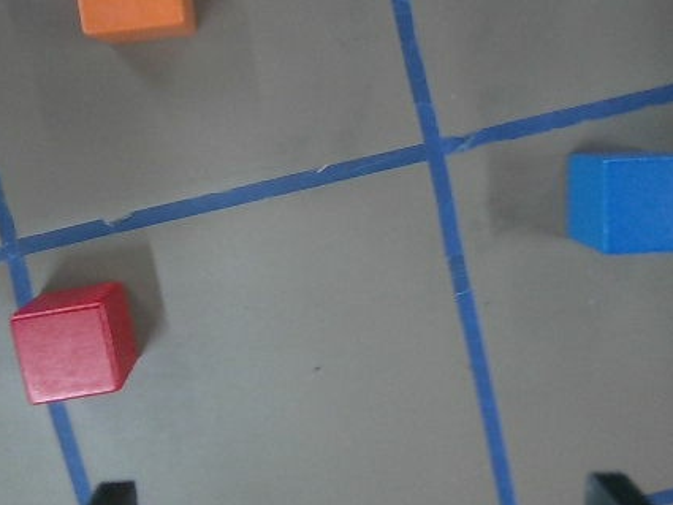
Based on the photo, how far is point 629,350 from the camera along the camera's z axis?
44.4cm

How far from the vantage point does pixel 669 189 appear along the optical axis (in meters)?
0.38

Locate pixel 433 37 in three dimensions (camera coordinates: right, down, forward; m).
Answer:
(0.053, -0.118, 0.404)

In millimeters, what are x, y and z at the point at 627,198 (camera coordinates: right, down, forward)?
(147, -27, 379)

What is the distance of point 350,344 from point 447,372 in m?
0.06

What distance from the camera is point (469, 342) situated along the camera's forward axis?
0.44 meters

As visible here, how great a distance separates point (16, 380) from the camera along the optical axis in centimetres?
42.4

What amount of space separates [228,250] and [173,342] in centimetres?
6.3

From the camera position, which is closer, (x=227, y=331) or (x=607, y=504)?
(x=607, y=504)

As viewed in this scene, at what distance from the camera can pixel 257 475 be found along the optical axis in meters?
0.44

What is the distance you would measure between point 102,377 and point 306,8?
0.22 metres

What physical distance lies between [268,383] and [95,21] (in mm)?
221

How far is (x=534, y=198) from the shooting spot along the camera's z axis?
424 mm

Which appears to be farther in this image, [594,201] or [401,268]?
[401,268]

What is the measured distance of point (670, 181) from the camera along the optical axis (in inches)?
14.85

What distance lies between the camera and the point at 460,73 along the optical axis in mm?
408

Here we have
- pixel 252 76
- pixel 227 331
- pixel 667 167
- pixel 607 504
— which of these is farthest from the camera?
pixel 227 331

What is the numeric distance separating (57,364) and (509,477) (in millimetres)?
271

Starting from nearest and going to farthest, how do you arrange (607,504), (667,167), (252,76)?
(607,504), (667,167), (252,76)

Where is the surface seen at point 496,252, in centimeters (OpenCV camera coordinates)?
(9.2, 0.0, 42.8)

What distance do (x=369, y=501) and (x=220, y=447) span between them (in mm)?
96

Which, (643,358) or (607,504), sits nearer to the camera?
(607,504)

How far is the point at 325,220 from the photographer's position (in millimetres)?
418
